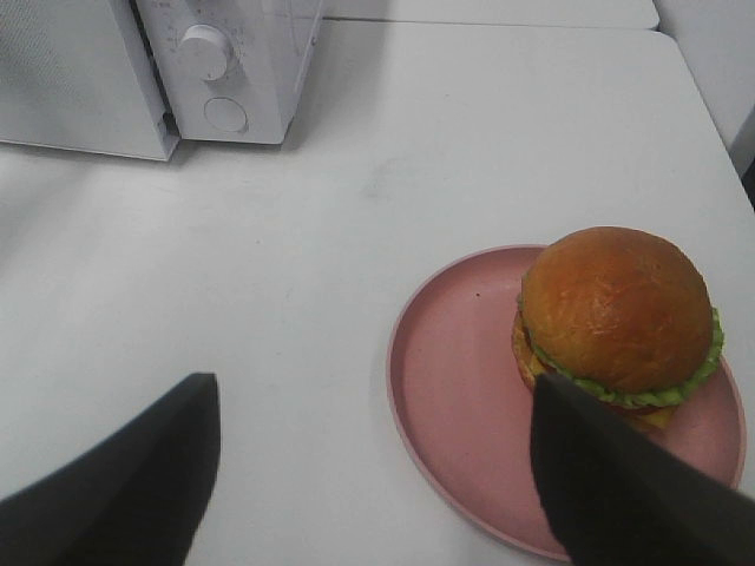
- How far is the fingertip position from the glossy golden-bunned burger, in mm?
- 193 mm.
